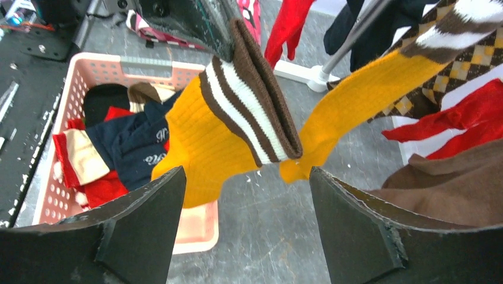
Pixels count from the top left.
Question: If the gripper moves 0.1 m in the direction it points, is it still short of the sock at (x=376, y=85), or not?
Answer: no

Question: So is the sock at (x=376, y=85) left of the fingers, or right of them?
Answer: right

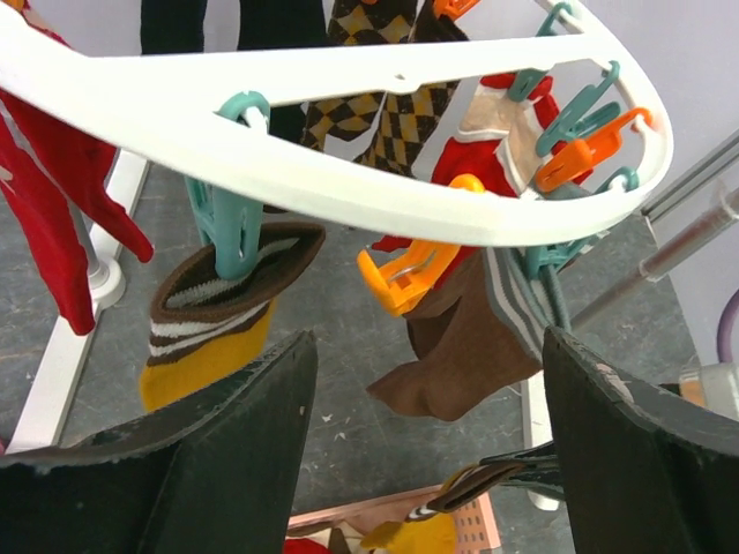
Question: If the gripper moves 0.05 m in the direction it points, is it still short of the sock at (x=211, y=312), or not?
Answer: no

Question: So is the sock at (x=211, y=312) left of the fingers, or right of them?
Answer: left

